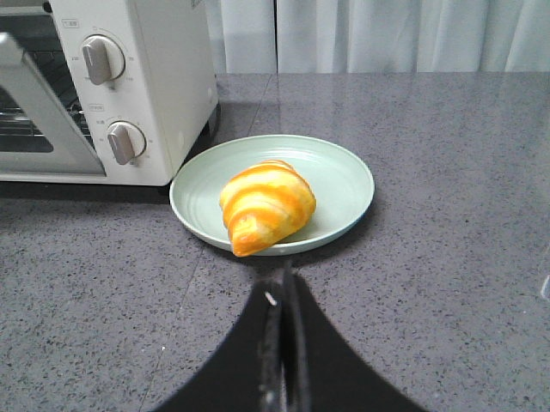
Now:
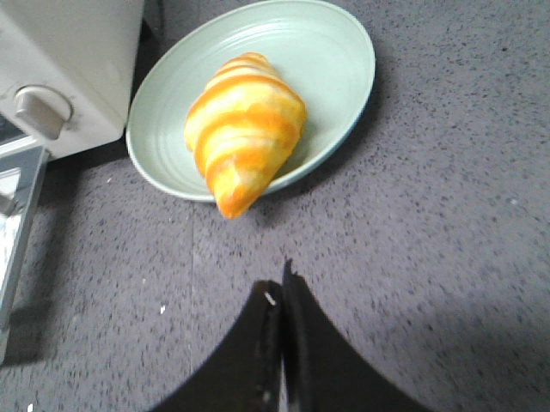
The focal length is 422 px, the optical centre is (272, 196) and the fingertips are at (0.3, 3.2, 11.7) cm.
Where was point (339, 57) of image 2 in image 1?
[346, 189]
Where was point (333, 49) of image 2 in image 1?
[344, 183]
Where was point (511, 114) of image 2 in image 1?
[462, 262]
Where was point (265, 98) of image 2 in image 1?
[292, 185]
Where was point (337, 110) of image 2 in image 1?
[335, 220]
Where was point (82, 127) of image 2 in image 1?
[142, 165]
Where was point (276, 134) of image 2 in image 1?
[291, 211]
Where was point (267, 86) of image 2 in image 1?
[296, 178]
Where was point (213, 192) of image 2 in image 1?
[231, 233]
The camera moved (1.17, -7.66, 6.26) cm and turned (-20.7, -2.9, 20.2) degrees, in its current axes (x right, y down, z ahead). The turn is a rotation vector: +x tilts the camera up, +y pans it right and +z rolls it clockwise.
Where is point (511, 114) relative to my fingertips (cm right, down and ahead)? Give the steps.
Match in image 1: (462, 262)
Lens distortion: small
With the camera's turn undone = (462, 262) rotated by (20.7, 2.9, -20.2) degrees = (480, 31)
Shift in y = 31 - 114 = -83 px
Pixels from centre = 31 - 196 = -165 px
Depth = (focal length · move down - pixels from centre · move ahead) / shift = (422 · (-7.66) - (-165) · 6.26) / (-83) = (-3232.52 - (-1032.9)) / (-83) = -2199.62 / (-83) = 26.5 cm
Right of the camera = (x - centre x) · depth / focal length = (511 - 272) · 26.5 / 422 = 15.0 cm
Down from the camera = (y - centre y) · depth / focal length = (114 - 196) · 26.5 / 422 = -5.1 cm
Offset = (right, down, depth) - fingertips = (15.0, -5.1, 26.5) - (0.3, 3.2, 11.7) = (14.7, -8.3, 14.8) cm
Would the fingertips close on that exact spot? no
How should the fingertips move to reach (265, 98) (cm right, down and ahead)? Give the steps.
Match in image 1: (292, 185)
Lens distortion: small
With the camera's turn undone = (292, 185) rotated by (20.7, 2.9, -20.2) degrees = (282, 16)
Shift in y = 16 - 98 = -82 px
Pixels from centre = 16 - 196 = -180 px
Depth = (focal length · move down - pixels from centre · move ahead) / shift = (422 · (-7.66) - (-180) · 6.26) / (-82) = (-3232.52 - (-1126.8)) / (-82) = -2105.72 / (-82) = 25.7 cm
Right of the camera = (x - centre x) · depth / focal length = (265 - 272) · 25.7 / 422 = -0.4 cm
Down from the camera = (y - centre y) · depth / focal length = (98 - 196) · 25.7 / 422 = -6.0 cm
Offset = (right, down, depth) - fingertips = (-0.4, -6.0, 25.7) - (0.3, 3.2, 11.7) = (-0.7, -9.2, 14.0) cm
Would the fingertips close on that exact spot? no
